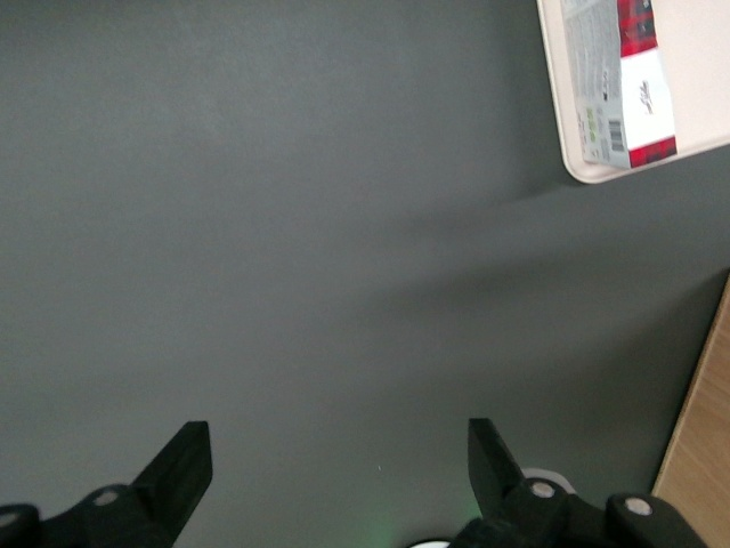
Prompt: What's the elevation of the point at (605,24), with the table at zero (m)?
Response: Its height is 0.059 meters.

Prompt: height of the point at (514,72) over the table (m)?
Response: It's 0.000 meters up.

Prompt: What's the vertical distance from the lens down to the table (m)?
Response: The camera is at 0.450 meters.

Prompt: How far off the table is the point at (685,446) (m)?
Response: Its height is 0.021 meters.

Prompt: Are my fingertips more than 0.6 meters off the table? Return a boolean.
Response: false

